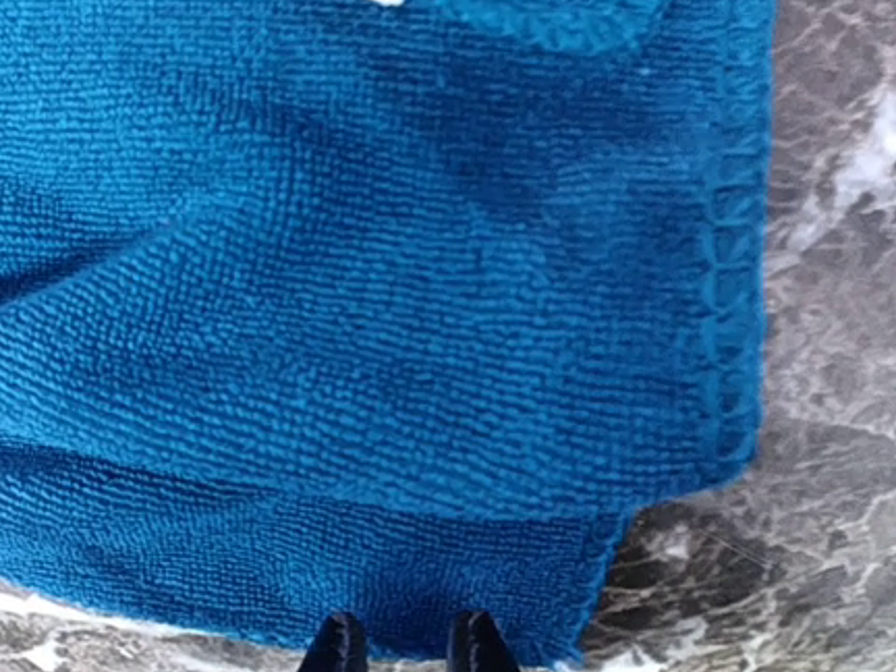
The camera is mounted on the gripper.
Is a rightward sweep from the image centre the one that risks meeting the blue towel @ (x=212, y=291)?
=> no
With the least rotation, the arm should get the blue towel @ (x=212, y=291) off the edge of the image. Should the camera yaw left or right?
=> right
